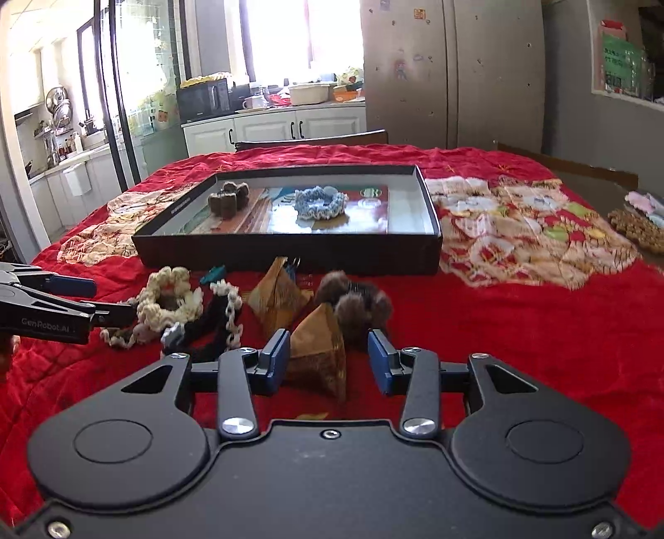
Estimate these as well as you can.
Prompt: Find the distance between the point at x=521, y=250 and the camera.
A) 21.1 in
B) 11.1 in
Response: B)

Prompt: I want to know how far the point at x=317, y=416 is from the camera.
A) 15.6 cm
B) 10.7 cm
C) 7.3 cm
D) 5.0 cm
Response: A)

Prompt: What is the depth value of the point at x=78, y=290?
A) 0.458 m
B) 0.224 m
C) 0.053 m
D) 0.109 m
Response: B)

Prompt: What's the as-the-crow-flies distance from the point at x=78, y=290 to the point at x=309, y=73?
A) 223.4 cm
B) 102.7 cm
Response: A)

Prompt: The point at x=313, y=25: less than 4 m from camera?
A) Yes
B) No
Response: A)

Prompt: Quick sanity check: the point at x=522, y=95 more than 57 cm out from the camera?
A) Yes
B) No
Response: A)

